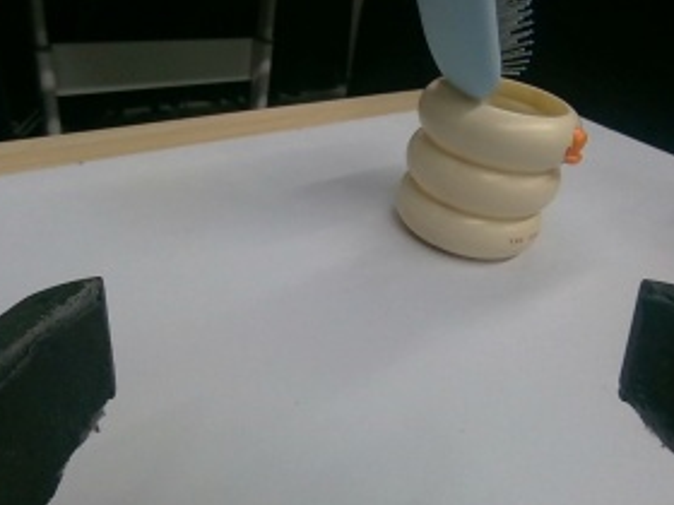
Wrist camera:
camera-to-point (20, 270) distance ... 269 mm
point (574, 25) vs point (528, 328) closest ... Point (528, 328)
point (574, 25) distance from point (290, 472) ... 1457 mm
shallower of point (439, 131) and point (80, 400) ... Point (80, 400)
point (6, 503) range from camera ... 59 mm
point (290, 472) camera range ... 204 mm
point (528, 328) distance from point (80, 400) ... 277 mm
